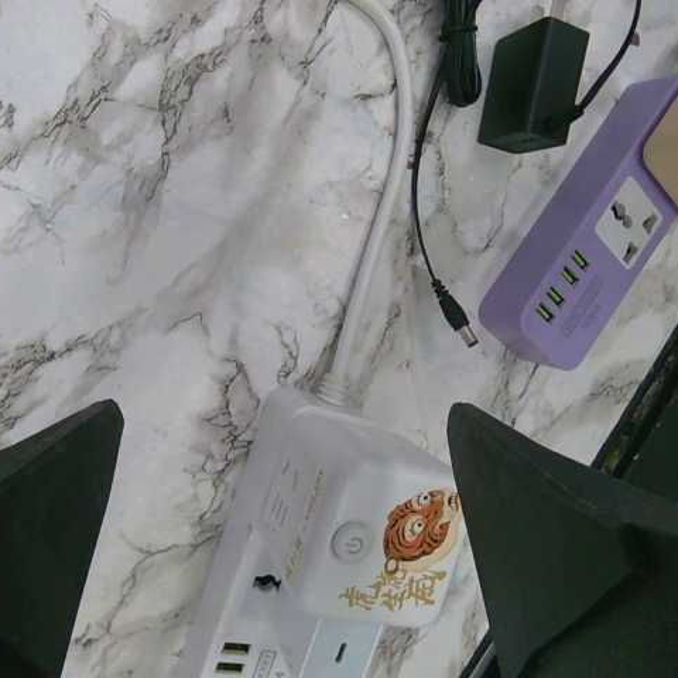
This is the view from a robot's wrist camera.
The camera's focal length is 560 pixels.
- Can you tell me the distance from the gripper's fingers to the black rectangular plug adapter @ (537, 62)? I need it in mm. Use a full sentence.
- The gap between the jaw tips and the black rectangular plug adapter @ (537, 62) is about 196 millimeters.
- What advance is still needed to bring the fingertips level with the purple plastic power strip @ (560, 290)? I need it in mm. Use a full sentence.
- Along where the gripper points, the separation between its tips and the purple plastic power strip @ (560, 290) is 109 millimeters.
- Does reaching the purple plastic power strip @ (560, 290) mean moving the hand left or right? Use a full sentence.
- To bring the tool in line with the purple plastic power strip @ (560, 290), nudge it right.
